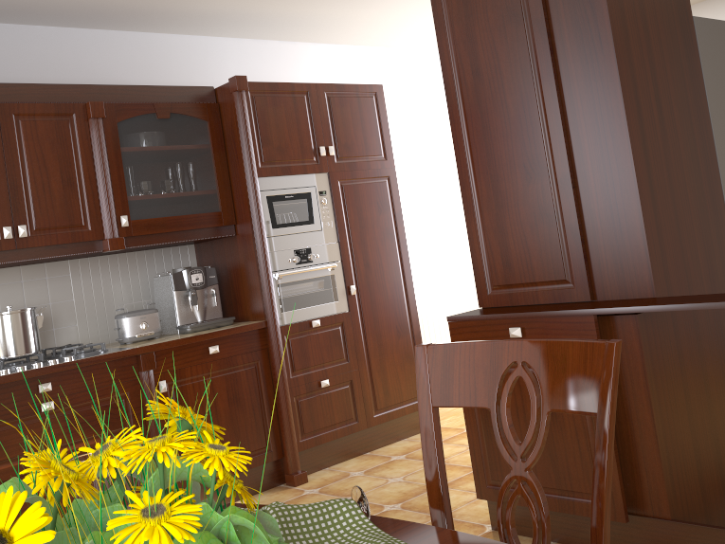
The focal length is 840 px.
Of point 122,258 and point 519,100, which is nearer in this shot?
point 519,100

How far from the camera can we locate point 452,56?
3.12 metres

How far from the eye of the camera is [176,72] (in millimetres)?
4634

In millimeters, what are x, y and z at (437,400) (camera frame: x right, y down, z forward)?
(106, 181, 1204)

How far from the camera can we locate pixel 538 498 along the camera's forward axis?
3.54ft

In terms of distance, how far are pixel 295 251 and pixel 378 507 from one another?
1391 mm

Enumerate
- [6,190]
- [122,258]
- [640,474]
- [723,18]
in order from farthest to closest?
[723,18] > [122,258] > [6,190] > [640,474]

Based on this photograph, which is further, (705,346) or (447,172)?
(447,172)

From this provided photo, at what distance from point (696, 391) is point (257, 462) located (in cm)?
216

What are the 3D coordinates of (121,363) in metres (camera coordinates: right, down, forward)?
(-1.05, 0.40, 3.71)

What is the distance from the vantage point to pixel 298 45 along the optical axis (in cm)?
520

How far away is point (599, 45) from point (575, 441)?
1.28 m

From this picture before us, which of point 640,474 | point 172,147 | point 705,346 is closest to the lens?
point 640,474

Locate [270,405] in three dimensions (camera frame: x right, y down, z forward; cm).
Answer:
(-45, 65, 419)

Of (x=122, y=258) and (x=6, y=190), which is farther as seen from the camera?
(x=122, y=258)

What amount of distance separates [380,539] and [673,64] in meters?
2.41

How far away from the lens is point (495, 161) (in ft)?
9.94

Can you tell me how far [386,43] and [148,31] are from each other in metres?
1.72

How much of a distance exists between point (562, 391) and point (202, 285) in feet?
10.9

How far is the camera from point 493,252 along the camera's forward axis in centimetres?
310

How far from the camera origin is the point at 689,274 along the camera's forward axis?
2.80 meters

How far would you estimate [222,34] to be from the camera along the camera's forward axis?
479 centimetres

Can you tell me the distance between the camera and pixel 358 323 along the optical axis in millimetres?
4597
